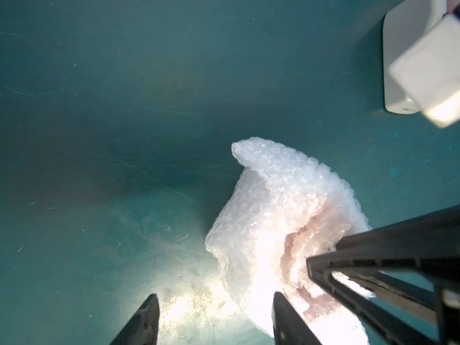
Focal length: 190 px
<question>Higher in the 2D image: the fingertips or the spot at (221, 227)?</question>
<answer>the spot at (221, 227)</answer>
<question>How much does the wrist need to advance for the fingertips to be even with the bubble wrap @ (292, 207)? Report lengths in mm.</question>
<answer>39 millimetres</answer>
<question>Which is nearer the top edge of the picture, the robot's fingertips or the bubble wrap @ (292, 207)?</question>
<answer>the bubble wrap @ (292, 207)</answer>
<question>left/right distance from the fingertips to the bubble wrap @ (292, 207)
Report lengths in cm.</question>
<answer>right: 4.8 centimetres</answer>
